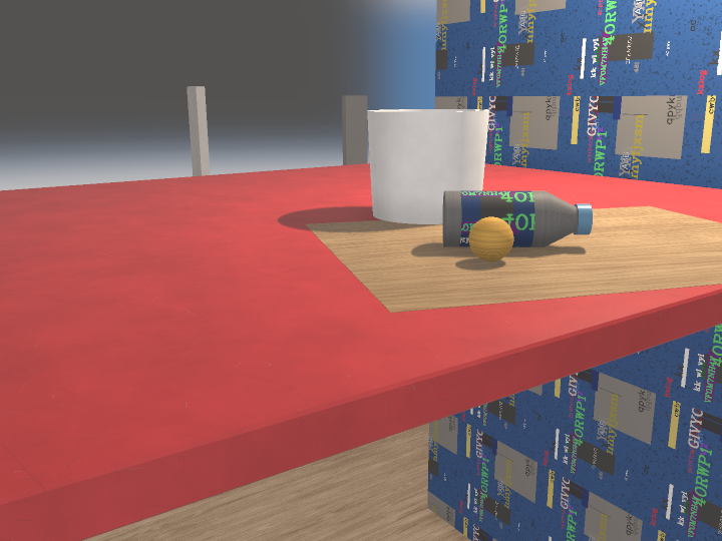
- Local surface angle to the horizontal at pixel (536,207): 57 degrees
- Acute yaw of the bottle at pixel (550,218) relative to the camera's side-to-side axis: 4 degrees
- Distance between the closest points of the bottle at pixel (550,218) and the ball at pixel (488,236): 13 millimetres
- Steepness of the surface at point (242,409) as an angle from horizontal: 0 degrees
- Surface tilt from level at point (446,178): 87 degrees
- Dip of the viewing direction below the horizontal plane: 14 degrees
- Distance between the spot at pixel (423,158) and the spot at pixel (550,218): 188 millimetres
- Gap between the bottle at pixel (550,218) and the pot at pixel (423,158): 91 millimetres
